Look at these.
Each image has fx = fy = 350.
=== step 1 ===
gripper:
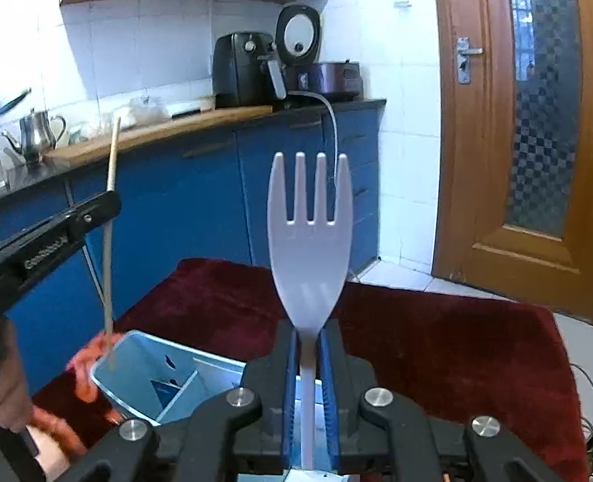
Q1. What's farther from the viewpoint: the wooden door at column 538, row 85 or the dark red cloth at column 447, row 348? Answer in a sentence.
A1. I think the wooden door.

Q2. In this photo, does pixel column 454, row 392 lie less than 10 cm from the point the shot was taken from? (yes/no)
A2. No

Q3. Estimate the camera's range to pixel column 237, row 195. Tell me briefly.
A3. Close to 97 cm.

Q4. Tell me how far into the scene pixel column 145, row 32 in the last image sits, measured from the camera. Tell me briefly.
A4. Looks like 106 cm.

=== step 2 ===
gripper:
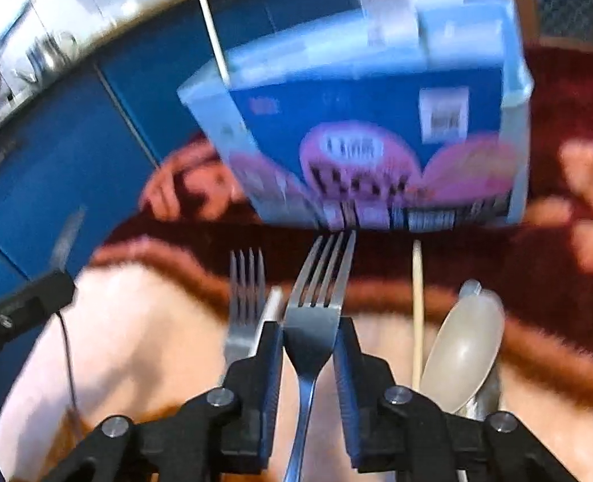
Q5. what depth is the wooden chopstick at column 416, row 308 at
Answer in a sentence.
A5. It's about 16 cm away.

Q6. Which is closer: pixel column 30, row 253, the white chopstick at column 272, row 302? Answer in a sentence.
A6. The white chopstick at column 272, row 302 is closer.

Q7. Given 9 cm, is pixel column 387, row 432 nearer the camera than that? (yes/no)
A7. Yes

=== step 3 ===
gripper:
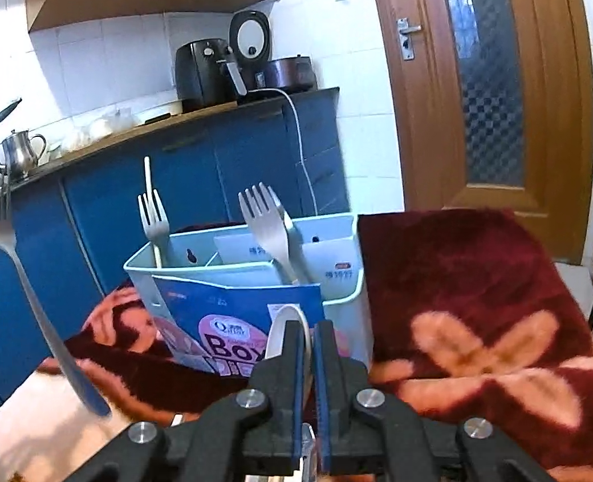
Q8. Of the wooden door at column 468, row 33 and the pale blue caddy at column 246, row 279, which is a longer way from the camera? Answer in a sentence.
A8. I'd go with the wooden door.

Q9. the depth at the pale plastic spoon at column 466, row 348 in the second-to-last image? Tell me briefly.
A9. About 13 cm from the camera.

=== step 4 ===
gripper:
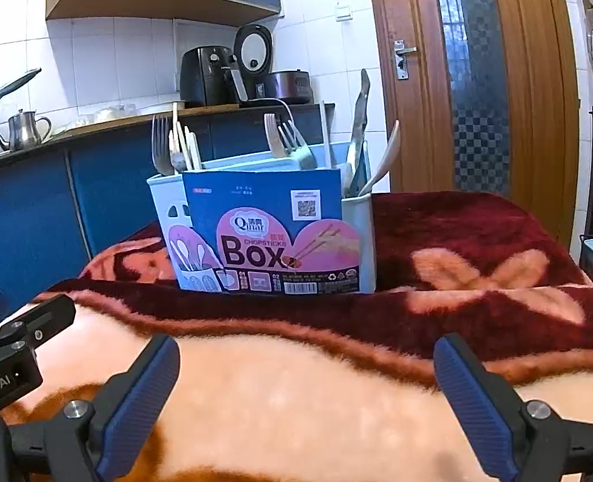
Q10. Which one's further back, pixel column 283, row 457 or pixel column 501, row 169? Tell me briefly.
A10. Probably pixel column 501, row 169.

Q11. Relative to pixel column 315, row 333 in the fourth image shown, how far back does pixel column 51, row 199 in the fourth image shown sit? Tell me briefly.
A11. Around 41 cm deeper.

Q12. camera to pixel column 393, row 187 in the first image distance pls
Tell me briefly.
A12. Close to 153 cm.

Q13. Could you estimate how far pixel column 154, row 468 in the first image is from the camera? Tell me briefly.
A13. Looks like 6 cm.

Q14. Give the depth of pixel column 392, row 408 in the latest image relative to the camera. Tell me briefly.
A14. 16 cm from the camera.

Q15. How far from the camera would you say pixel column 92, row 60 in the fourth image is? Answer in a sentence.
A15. The camera is 107 cm from pixel column 92, row 60 in the fourth image.

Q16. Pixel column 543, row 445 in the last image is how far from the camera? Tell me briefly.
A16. Maybe 5 cm.

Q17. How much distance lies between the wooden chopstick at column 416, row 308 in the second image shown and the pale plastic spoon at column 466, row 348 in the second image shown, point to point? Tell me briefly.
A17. About 3 cm apart.

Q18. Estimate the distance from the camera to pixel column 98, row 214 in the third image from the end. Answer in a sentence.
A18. That's 65 cm.

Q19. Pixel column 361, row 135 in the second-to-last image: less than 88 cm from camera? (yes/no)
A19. No

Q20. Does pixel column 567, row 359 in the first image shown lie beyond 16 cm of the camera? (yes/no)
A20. Yes

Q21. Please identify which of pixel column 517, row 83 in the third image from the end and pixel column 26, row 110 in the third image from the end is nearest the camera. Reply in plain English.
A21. Should be pixel column 517, row 83 in the third image from the end.

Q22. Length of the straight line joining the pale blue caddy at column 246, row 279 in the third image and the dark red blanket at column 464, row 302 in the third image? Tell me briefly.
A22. approx 21 cm

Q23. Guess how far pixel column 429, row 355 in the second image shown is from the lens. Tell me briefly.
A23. Close to 14 cm.

